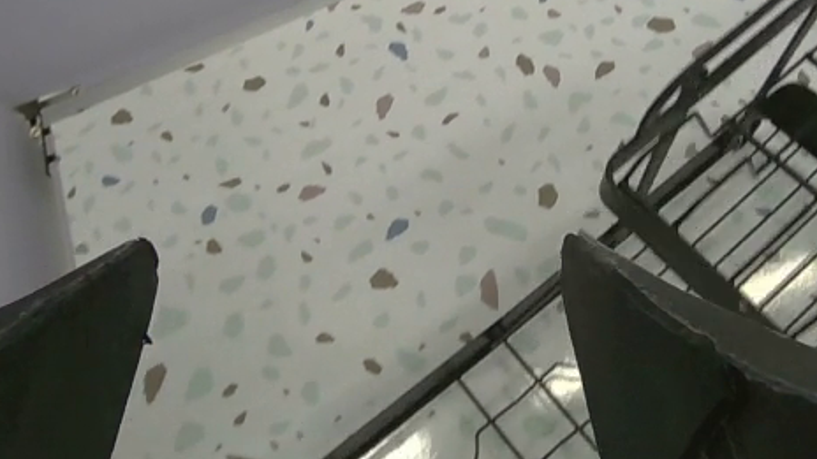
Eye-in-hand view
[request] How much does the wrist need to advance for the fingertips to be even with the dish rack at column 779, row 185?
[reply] 202 mm.
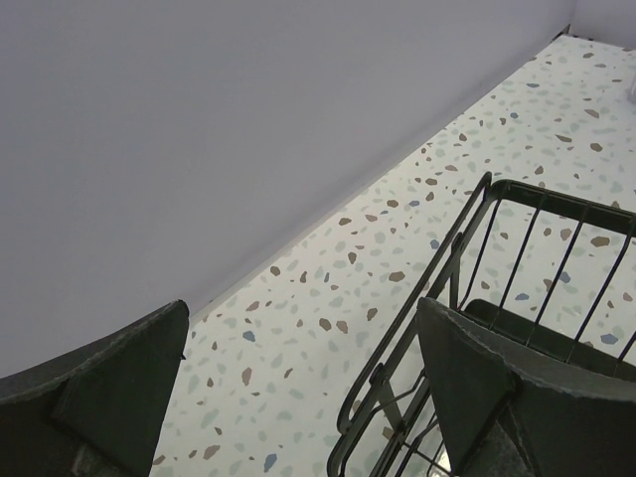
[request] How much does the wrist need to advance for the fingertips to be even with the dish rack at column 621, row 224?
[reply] 73 mm.
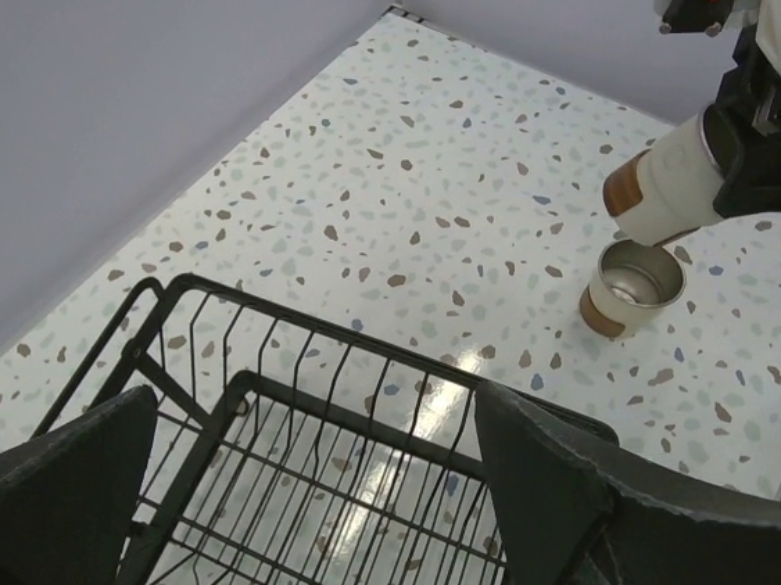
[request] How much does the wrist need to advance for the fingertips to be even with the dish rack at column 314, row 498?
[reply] 118 mm.
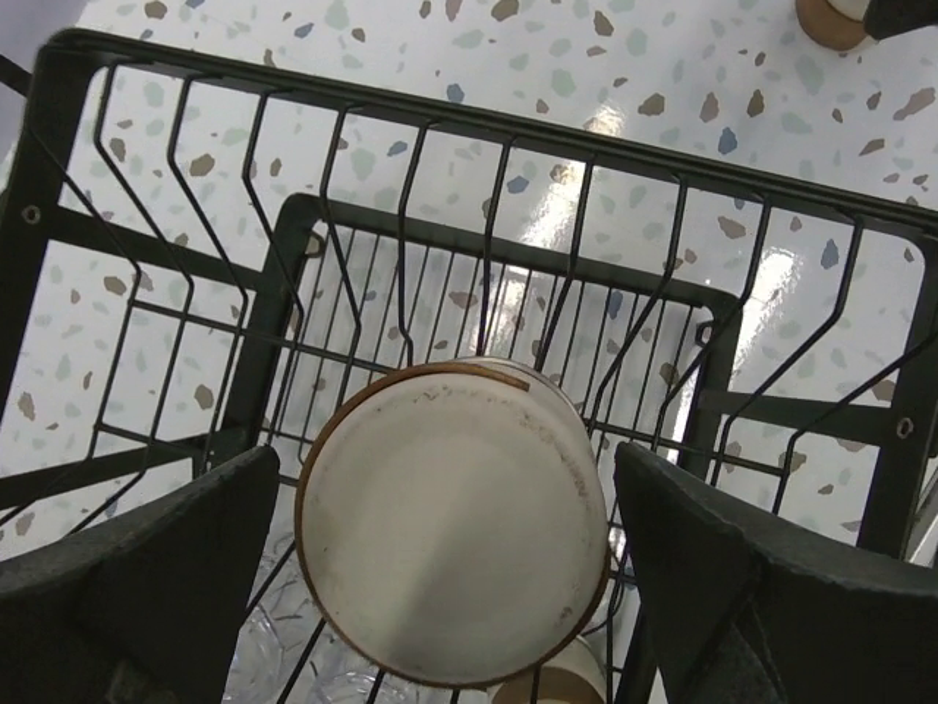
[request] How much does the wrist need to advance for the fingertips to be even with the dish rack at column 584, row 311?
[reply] 206 mm.
